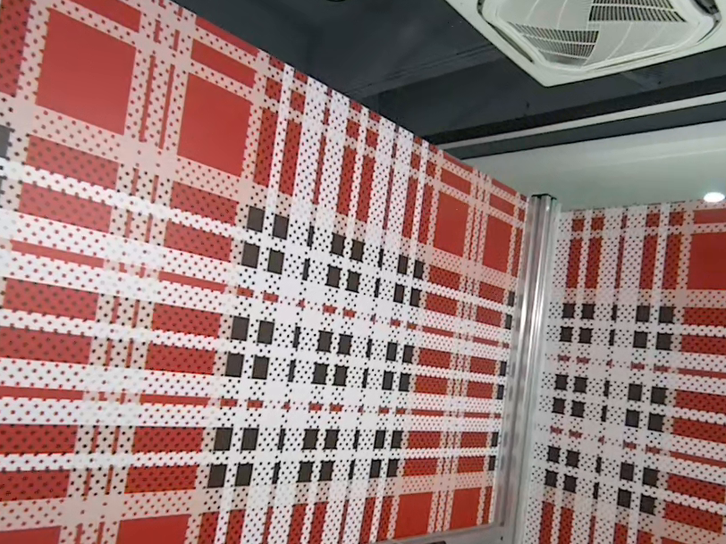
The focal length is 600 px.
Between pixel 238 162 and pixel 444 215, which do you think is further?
pixel 444 215

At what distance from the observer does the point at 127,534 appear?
513mm

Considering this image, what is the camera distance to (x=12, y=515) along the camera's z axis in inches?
17.72

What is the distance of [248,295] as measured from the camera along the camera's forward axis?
1.953 feet

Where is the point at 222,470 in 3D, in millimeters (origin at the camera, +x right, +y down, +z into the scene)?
(-137, 183, 576)

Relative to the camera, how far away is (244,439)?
59.4 cm

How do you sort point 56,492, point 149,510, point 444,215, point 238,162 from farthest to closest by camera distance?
point 444,215
point 238,162
point 149,510
point 56,492

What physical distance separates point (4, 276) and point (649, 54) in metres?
2.875

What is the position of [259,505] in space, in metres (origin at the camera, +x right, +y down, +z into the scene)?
(-0.106, 0.227, 0.608)

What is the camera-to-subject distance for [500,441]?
35.84 inches

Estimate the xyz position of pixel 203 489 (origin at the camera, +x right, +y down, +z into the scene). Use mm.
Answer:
(-152, 196, 563)

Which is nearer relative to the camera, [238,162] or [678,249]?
[238,162]

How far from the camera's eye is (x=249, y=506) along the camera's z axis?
23.60 inches

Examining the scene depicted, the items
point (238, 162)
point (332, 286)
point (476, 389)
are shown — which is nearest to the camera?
point (238, 162)

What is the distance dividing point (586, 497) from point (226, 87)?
0.691 meters

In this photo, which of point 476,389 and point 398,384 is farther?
point 476,389

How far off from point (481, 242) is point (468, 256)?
0.036 m

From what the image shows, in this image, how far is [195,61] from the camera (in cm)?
55.5

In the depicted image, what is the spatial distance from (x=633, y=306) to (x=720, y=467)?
0.222 metres

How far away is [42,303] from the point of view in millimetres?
466

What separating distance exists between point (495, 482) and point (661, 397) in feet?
0.871

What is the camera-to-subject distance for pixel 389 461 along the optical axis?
740 millimetres

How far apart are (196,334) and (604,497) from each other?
605 mm
